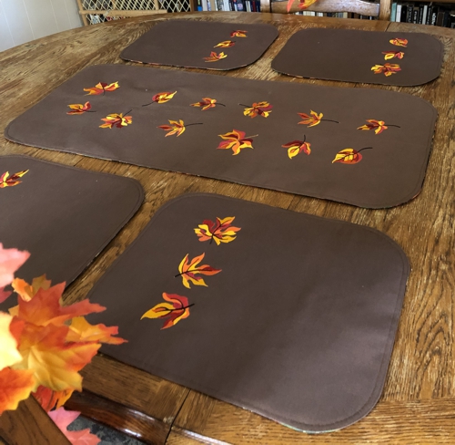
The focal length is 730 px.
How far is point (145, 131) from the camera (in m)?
1.562
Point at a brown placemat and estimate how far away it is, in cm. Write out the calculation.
Pixel: (245, 130)
Opposite edges: (15, 119), (427, 152)
Apparent size = √((427 − 15)² + (152 − 119)²) = 413 px
Real size ≈ 86.0 cm
Distance from the camera = focal length × real size ÷ apparent size = 730 × 86.0 ÷ 413 = 152.0 cm
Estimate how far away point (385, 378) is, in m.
1.052
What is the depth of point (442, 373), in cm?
105.2
